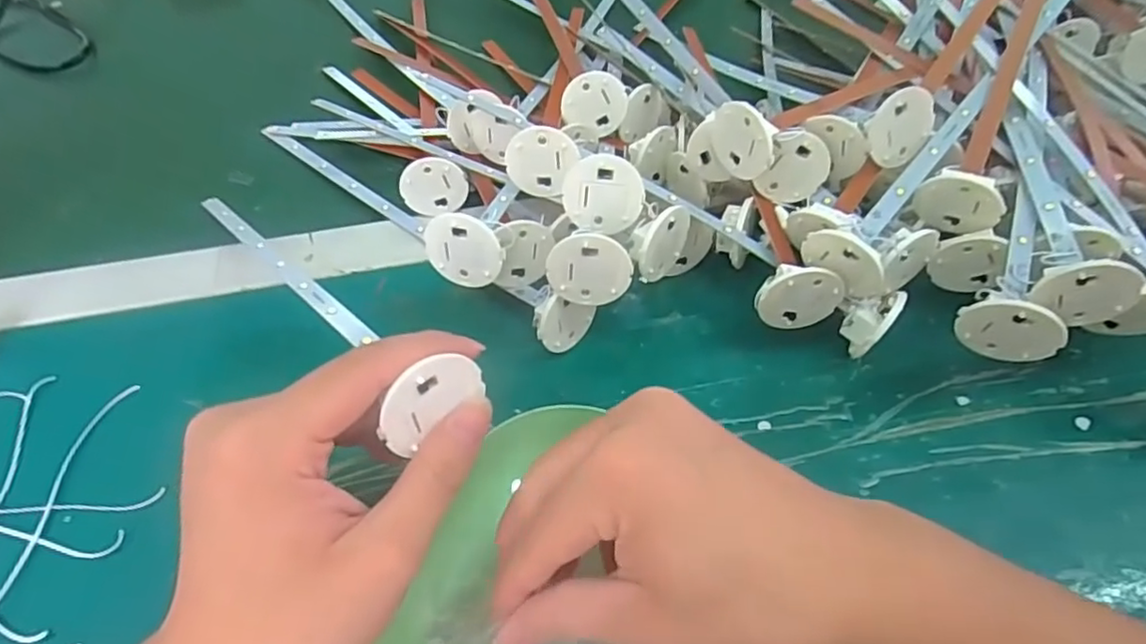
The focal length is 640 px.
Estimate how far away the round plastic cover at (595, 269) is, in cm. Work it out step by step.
Endpoints: (545, 269), (633, 269)
Physical size ≈ 4.0 cm
Size in pixels = 633 - 545 = 88 px
Distance = focal length × physical size / size in pixels = 640 × 4.0 / 88 = 29.1 cm
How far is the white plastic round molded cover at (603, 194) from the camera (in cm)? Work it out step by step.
Endpoints: (561, 194), (645, 194)
Physical size ≈ 4.0 cm
Size in pixels = 645 - 561 = 84 px
Distance = focal length × physical size / size in pixels = 640 × 4.0 / 84 = 30.5 cm
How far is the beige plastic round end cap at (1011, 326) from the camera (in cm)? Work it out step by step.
Endpoints: (954, 324), (1068, 337)
Physical size ≈ 4.9 cm
Size in pixels = √((1068 - 954)² + (337 - 324)²) = 115 px
Distance = focal length × physical size / size in pixels = 640 × 4.9 / 115 = 27.3 cm
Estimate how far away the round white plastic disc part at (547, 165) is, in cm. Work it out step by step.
Endpoints: (556, 129), (522, 191)
Physical size ≈ 3.7 cm
Size in pixels = √((556 - 522)² + (191 - 129)²) = 71 px
Distance = focal length × physical size / size in pixels = 640 × 3.7 / 71 = 33.4 cm
